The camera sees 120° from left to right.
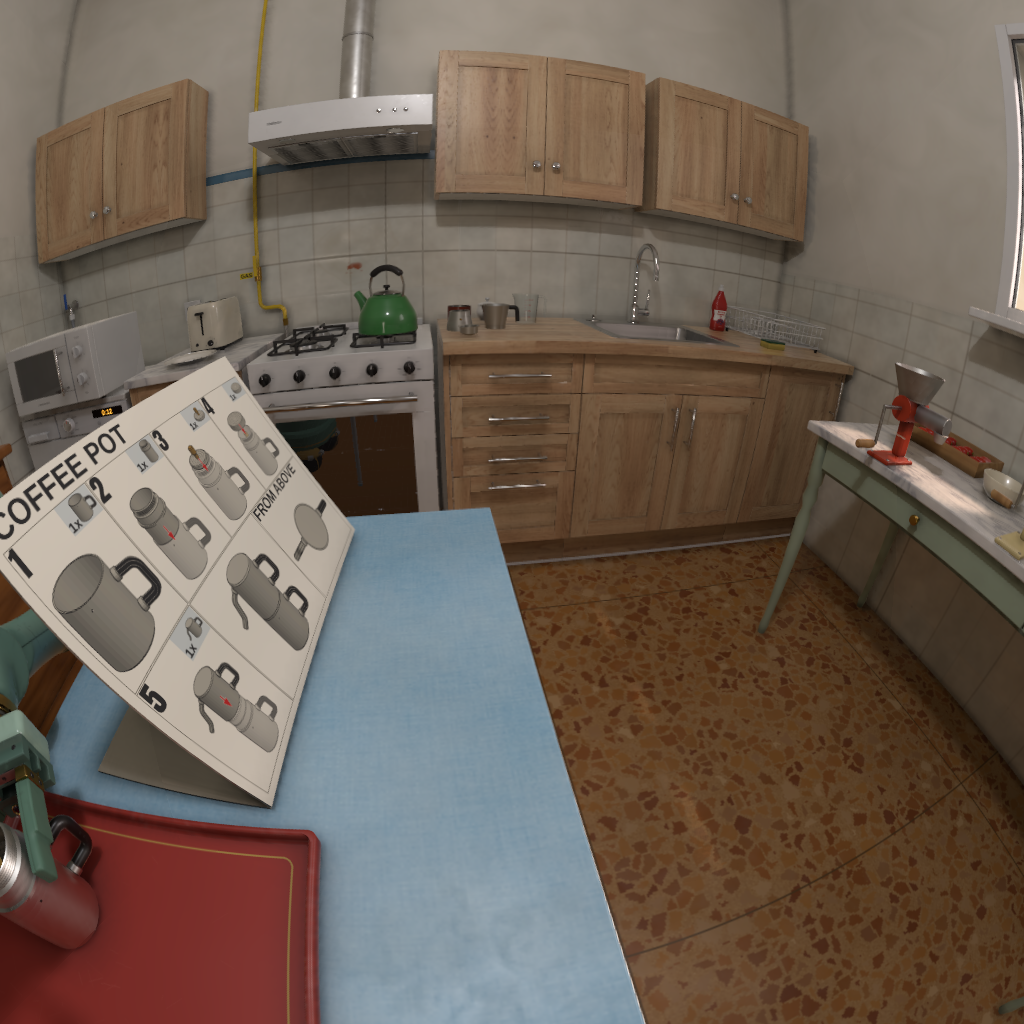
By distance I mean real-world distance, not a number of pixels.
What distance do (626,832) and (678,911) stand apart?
248mm

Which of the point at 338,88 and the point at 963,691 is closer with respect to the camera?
the point at 963,691

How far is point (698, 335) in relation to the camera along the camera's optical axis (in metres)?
1.89

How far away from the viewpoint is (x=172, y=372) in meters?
1.28

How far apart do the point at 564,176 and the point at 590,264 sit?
0.45 metres

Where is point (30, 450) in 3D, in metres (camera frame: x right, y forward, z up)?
(-1.936, 1.279, 0.247)

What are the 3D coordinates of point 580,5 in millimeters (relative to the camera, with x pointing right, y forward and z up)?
(295, 1281, 2179)

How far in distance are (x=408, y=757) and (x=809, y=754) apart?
1.33m

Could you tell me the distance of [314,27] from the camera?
1173mm

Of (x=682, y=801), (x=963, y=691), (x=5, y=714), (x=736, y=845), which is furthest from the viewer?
(x=963, y=691)

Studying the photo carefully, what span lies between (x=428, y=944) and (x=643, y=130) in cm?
222.8

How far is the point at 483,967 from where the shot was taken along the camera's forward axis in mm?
217

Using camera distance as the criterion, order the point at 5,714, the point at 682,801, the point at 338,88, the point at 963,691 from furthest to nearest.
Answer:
1. the point at 338,88
2. the point at 963,691
3. the point at 682,801
4. the point at 5,714

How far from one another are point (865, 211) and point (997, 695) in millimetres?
1951

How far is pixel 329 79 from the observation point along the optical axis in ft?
4.34

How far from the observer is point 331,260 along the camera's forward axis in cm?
172.3

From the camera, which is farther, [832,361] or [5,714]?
[832,361]

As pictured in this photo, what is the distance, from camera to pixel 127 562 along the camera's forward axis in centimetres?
29.0

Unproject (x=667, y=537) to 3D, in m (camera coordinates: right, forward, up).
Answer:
(0.677, 2.058, -0.111)

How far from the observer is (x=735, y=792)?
3.490 feet

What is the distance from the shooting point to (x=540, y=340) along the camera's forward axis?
4.767 feet

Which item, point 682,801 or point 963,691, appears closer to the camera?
point 682,801

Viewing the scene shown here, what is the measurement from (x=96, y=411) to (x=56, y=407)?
17.2cm
